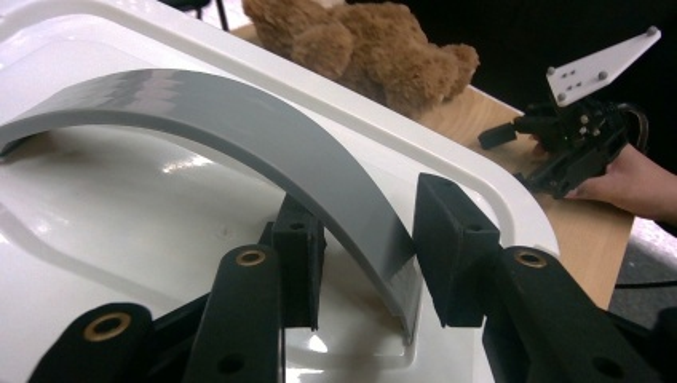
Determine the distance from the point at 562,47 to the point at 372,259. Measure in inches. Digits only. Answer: 42.5
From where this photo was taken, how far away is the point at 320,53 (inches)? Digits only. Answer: 14.0
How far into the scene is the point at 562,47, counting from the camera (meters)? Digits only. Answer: 0.904
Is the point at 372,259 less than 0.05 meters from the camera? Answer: No.
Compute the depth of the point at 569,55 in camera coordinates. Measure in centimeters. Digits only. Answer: 90.2
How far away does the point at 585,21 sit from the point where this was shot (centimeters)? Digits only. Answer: 84.4
